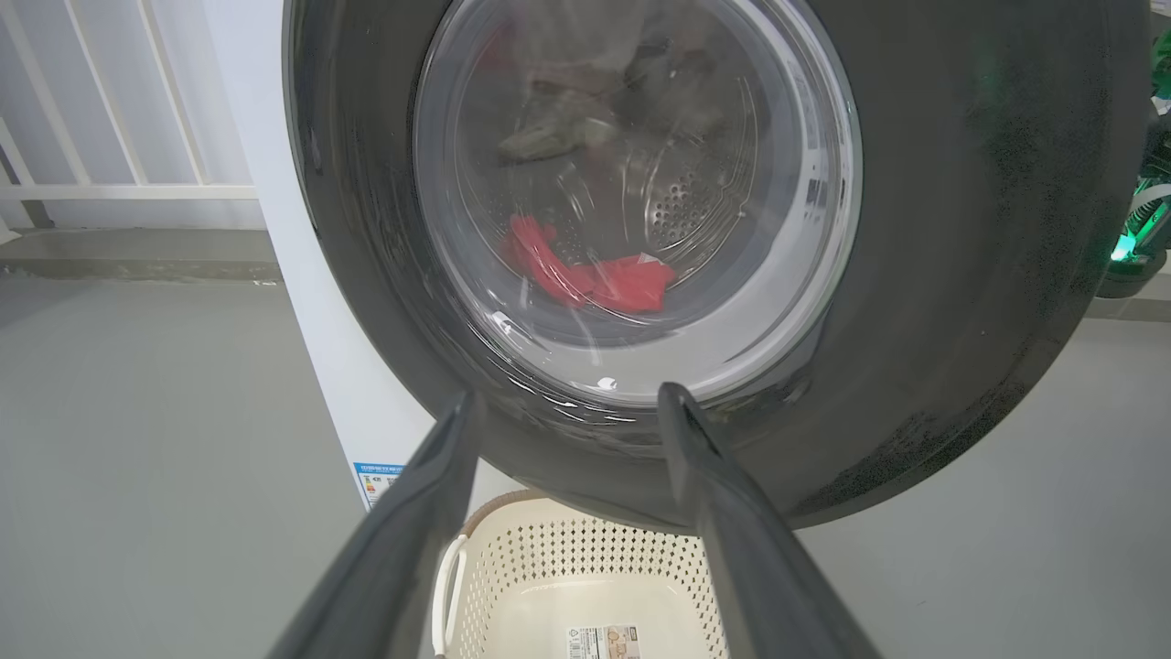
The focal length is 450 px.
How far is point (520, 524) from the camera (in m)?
0.500
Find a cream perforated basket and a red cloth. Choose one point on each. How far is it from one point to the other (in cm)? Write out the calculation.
Cream perforated basket: at (559, 570), depth ≈ 53.5 cm
Red cloth: at (619, 285), depth ≈ 47.7 cm
Gap across the image ≈ 34.4 cm
Depth gap = 53.5 − 47.7 = 5.8 cm
Straight-line distance = √(gap across the image² + depth gap²) = √(34.4² + 5.8²) = 34.9 cm
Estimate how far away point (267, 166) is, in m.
0.351
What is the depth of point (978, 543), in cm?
59.4
